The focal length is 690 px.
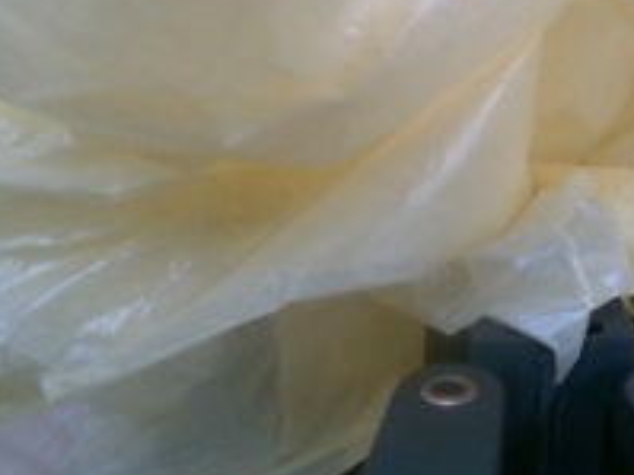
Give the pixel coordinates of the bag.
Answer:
(262, 141)

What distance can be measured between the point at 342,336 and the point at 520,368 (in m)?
0.046

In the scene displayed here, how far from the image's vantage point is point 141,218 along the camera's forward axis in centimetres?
12.7

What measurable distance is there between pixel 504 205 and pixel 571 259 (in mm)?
12

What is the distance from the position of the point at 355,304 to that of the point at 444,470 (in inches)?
2.27

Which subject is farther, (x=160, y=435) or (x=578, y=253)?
(x=160, y=435)

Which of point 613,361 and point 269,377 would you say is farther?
point 269,377

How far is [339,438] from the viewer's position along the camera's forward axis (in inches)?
4.84

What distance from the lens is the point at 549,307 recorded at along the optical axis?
8.5cm

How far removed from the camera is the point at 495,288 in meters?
0.090

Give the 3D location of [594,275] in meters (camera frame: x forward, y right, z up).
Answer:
(0.085, 0.036, -0.005)

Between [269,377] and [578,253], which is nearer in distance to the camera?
[578,253]

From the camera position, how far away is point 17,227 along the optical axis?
125 mm

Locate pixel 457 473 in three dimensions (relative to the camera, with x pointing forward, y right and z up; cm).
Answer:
(6.1, 1.3, -2.1)

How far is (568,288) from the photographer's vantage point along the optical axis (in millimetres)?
86

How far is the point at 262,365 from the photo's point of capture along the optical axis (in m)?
0.131

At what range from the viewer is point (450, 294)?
0.305 feet
